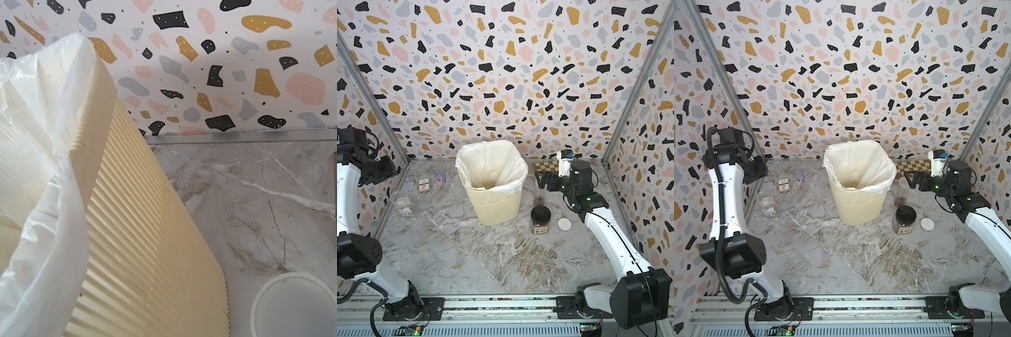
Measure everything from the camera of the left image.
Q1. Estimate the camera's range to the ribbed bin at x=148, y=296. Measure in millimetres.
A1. Approximately 211 millimetres

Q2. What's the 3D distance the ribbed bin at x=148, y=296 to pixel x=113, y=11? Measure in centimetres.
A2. Approximately 43.9 centimetres

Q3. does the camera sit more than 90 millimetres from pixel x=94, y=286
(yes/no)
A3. Yes

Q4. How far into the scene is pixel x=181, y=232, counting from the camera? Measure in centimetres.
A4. Approximately 29.0 centimetres

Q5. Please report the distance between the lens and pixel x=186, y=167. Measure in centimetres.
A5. Approximately 57.7 centimetres

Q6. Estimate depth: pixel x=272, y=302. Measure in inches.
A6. Approximately 7.6 inches

